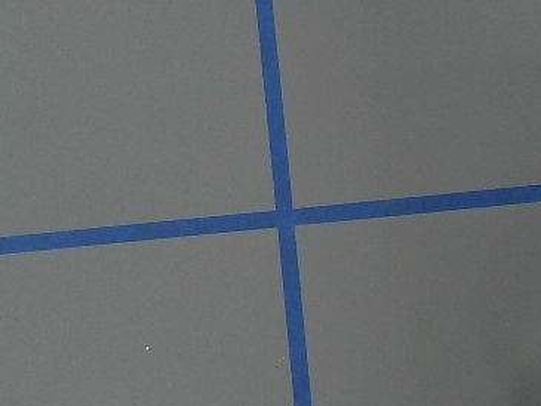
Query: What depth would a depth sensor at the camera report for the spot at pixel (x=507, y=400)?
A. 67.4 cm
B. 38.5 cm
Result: B. 38.5 cm
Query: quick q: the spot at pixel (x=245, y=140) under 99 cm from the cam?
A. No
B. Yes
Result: B. Yes
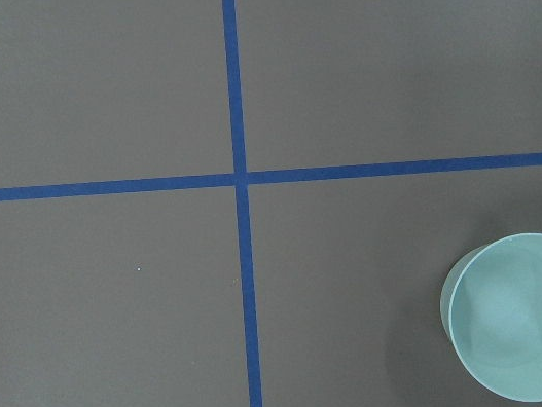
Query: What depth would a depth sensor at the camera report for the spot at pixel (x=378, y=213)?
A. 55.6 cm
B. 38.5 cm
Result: B. 38.5 cm
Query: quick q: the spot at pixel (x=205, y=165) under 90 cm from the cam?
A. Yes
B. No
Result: A. Yes
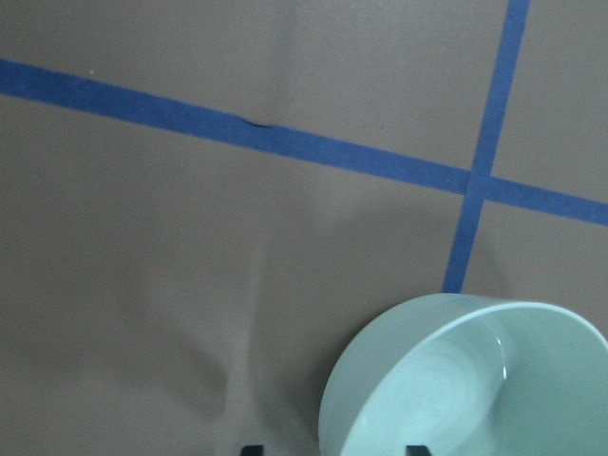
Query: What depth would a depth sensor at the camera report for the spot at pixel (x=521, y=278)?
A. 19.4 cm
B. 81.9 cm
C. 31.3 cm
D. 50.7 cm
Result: A. 19.4 cm
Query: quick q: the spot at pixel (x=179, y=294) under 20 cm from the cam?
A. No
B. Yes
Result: B. Yes
